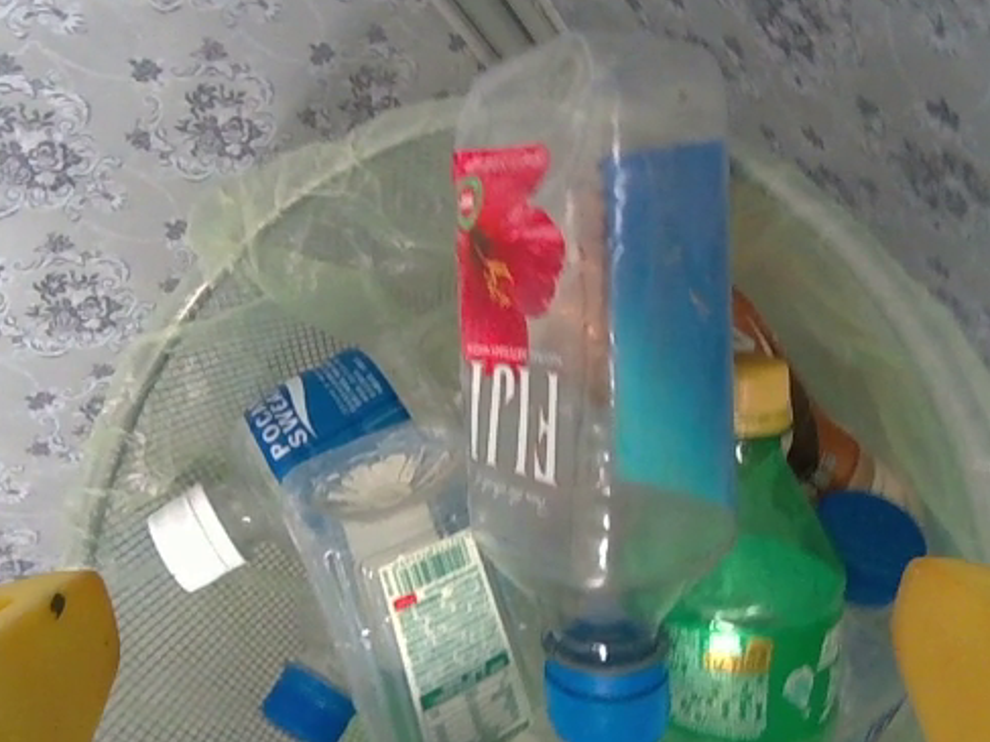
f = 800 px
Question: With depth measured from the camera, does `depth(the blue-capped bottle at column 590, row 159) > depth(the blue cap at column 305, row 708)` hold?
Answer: no

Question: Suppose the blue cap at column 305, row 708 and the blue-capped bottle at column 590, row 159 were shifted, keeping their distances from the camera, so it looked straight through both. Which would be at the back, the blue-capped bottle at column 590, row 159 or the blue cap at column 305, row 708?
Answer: the blue cap

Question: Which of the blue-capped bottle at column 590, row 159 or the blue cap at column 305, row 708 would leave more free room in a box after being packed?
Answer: the blue cap

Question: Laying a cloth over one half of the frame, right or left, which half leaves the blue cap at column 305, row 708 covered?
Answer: left

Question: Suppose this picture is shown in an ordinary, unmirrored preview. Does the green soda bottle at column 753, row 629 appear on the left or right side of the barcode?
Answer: right

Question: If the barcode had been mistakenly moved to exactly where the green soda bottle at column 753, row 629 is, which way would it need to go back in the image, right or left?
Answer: left

